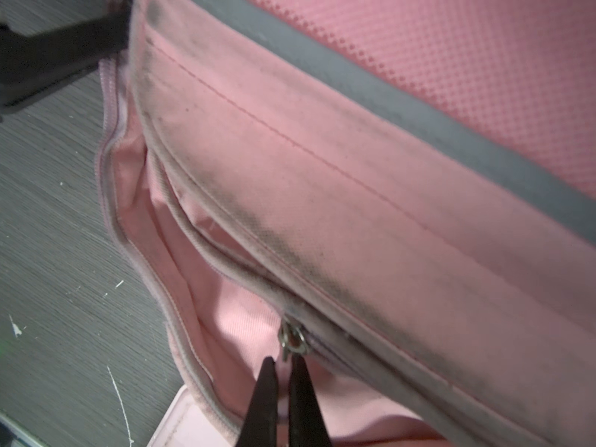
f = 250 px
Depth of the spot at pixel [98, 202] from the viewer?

Approximately 0.17m

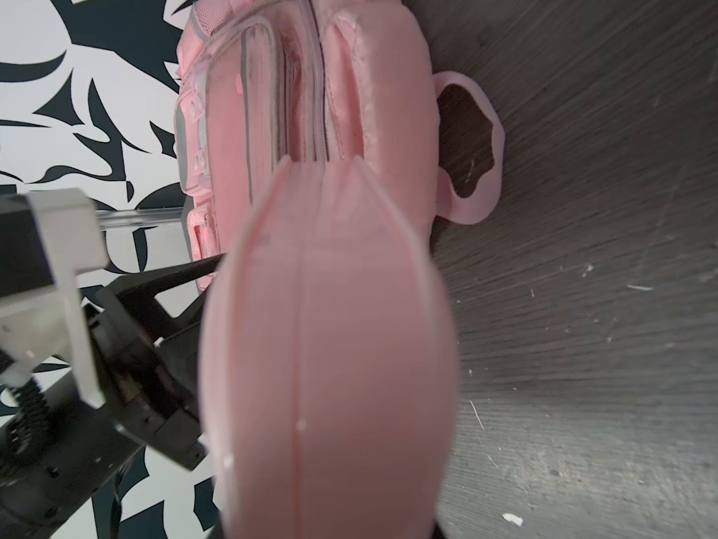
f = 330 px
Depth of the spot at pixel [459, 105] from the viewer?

Approximately 0.19m

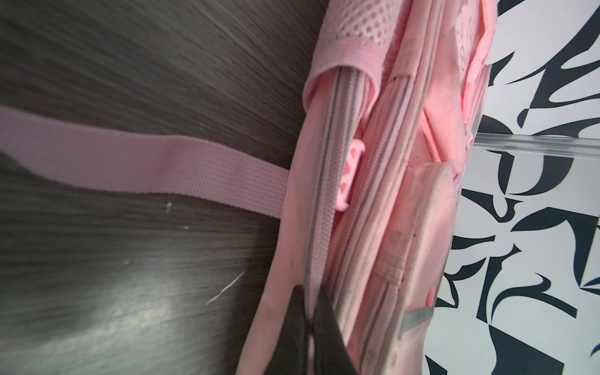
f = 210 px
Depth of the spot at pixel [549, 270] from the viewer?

Approximately 0.52m

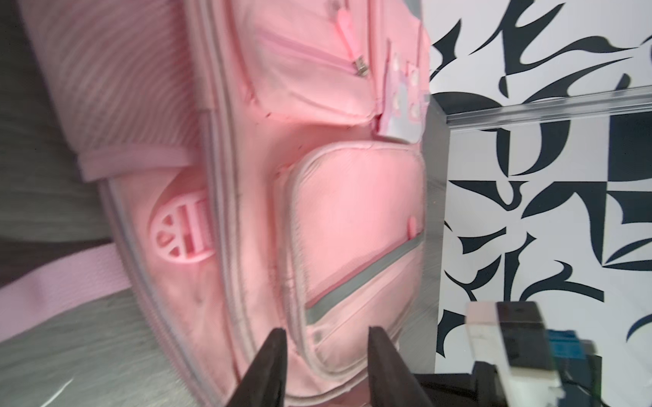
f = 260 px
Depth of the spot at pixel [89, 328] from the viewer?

Approximately 0.13m

